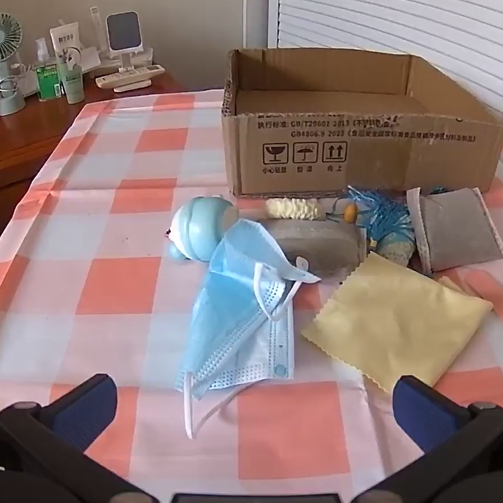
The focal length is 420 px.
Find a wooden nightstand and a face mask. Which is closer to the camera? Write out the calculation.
Wooden nightstand: at (3, 152), depth ≈ 58.1 cm
Face mask: at (242, 331), depth ≈ 24.3 cm
Depths: 24.3 < 58.1
Closer: face mask
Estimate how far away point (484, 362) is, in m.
0.24
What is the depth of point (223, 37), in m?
1.02
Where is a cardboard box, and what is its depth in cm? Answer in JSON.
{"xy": [312, 120], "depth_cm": 31.2}
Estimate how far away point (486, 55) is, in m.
0.50
